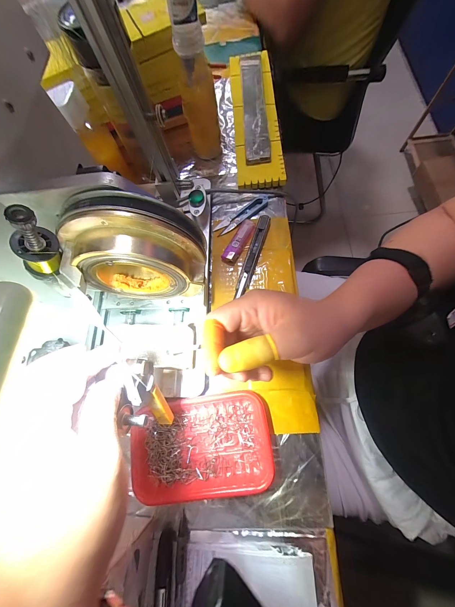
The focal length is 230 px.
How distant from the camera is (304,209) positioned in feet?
3.832

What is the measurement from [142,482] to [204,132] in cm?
53.2

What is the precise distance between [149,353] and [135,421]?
5.25 inches

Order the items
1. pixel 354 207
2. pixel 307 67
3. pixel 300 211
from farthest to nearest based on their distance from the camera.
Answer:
pixel 354 207
pixel 300 211
pixel 307 67

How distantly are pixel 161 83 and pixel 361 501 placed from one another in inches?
29.13

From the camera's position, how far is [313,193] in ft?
4.819

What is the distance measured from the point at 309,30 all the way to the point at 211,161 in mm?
471

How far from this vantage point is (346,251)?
1.216m

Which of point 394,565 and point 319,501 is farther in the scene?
point 394,565

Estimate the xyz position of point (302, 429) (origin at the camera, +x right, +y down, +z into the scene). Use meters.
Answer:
(0.092, 0.154, 0.275)

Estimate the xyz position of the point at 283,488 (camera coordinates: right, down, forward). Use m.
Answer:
(0.065, 0.214, 0.258)

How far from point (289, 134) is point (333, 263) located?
0.756 meters

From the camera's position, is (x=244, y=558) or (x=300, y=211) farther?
(x=300, y=211)

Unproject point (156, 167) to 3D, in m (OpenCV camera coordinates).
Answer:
(-0.102, -0.195, 0.336)

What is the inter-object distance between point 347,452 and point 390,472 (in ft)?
0.196

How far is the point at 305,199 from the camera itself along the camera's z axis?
1497 millimetres

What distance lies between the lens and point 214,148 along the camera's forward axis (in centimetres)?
43.8

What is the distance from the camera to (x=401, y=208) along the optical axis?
4.124 feet

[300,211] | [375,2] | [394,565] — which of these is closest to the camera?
[394,565]

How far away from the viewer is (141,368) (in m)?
0.186

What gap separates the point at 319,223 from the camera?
124.5 centimetres

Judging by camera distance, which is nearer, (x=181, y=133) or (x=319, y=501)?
(x=319, y=501)

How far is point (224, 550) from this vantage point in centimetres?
24.8
